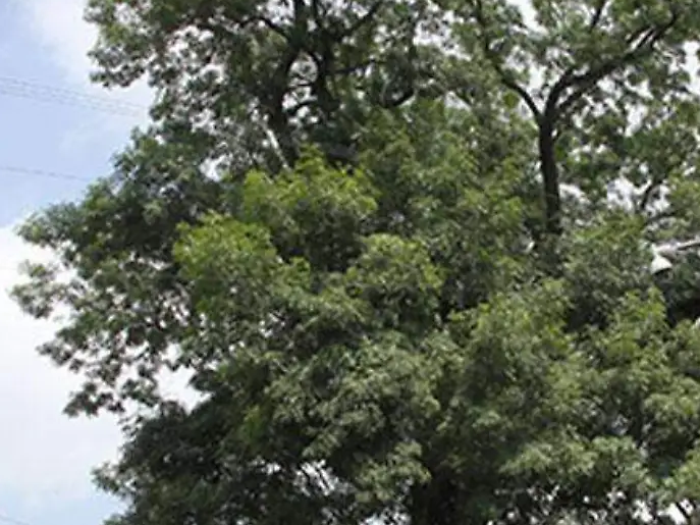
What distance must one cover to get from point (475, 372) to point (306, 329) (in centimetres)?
229

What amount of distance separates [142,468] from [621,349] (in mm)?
7899

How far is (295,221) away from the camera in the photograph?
1920cm

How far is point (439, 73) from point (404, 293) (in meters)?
4.75

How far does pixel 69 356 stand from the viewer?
73.5 feet

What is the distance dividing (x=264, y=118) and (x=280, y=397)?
6707mm

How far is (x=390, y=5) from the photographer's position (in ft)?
72.9

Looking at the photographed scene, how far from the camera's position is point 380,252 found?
1837 cm

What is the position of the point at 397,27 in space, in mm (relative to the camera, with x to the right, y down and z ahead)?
(787, -3763, 22282)

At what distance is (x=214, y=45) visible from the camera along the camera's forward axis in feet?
74.9

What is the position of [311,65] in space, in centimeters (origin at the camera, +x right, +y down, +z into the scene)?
(-62, -324, 2304)

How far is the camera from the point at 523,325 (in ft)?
57.3

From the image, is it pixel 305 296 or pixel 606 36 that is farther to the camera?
pixel 606 36

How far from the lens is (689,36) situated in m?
21.9

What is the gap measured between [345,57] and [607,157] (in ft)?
15.5

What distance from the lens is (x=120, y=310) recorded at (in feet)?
70.8

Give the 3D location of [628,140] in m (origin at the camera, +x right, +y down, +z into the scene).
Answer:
(4.65, -2.04, 22.83)

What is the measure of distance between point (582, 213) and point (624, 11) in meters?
3.28

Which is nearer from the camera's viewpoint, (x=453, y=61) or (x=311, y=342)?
(x=311, y=342)

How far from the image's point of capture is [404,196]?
1999 cm

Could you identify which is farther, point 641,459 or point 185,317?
point 185,317
